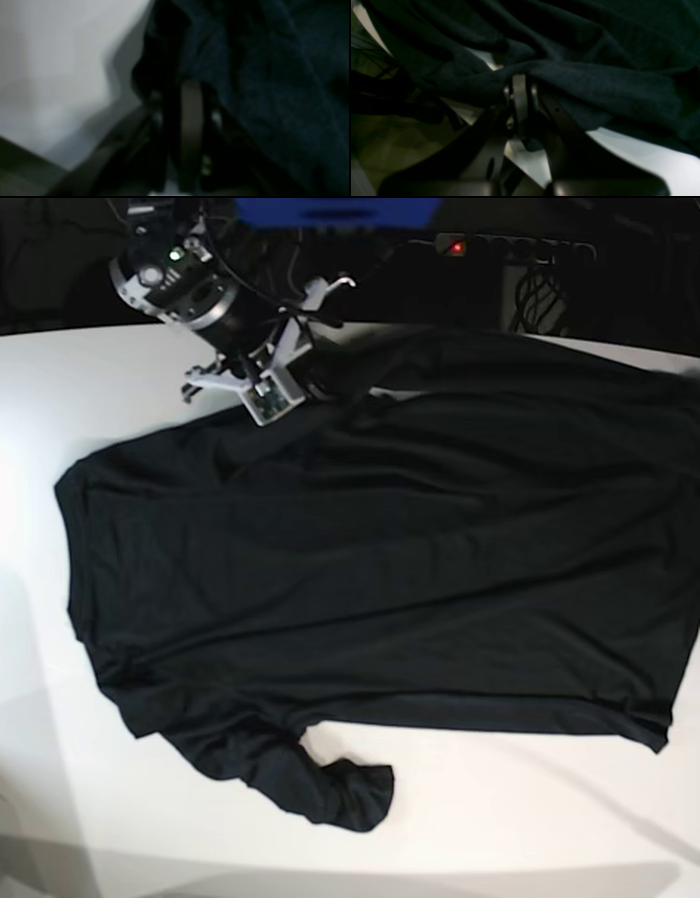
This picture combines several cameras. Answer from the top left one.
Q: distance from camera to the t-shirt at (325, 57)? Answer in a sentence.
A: The t-shirt at (325, 57) appears at a camera distance of 14.3 cm.
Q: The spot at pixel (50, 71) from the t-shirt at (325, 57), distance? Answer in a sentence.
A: Between the spot at pixel (50, 71) and the t-shirt at (325, 57), the distance is 13.9 cm.
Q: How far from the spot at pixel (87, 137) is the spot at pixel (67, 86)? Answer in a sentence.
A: The segment joining the spot at pixel (67, 86) and the spot at pixel (87, 137) has a length of 2.7 cm.
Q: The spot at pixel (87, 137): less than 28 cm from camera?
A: yes
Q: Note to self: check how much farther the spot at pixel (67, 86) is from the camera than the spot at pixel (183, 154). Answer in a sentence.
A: How much farther the spot at pixel (67, 86) is than the spot at pixel (183, 154) from the camera: 2.9 cm.
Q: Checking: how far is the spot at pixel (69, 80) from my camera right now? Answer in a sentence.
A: The camera depth at the spot at pixel (69, 80) is 12.3 cm.
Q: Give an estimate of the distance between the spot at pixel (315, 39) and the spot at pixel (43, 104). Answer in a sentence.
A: From the spot at pixel (315, 39) to the spot at pixel (43, 104) it is 14.0 cm.
